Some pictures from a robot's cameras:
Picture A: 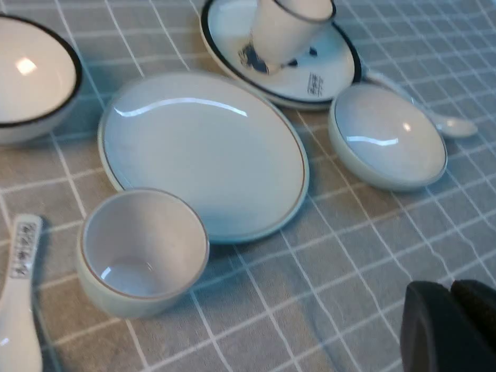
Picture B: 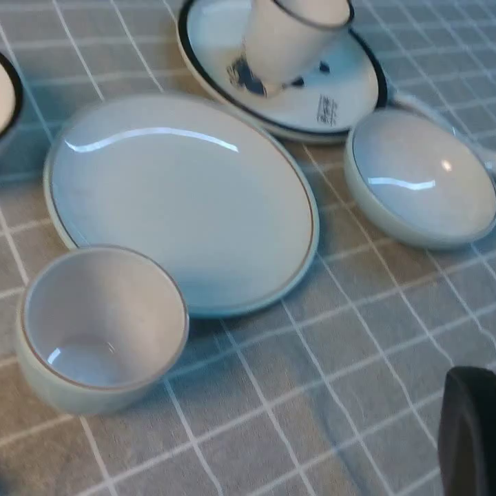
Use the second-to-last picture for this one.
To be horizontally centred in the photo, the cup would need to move right.
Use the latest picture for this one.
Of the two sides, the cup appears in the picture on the left.
